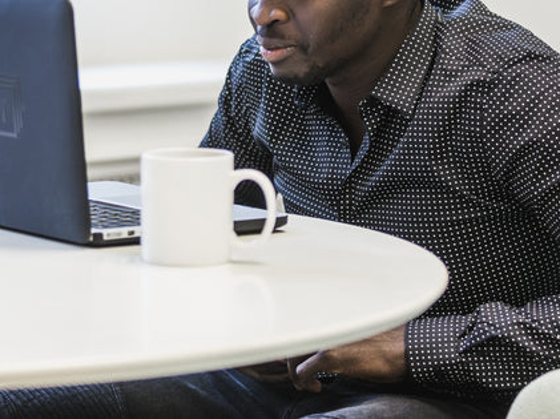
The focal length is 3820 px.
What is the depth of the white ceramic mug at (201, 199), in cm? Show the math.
Edge pixels: (141, 207), (278, 207)
Physical size ≈ 12.0 cm
Apparent size = 278 - 141 = 137 px
Distance from the camera = focal length × physical size / apparent size = 3820 × 12.0 / 137 = 334.6 cm
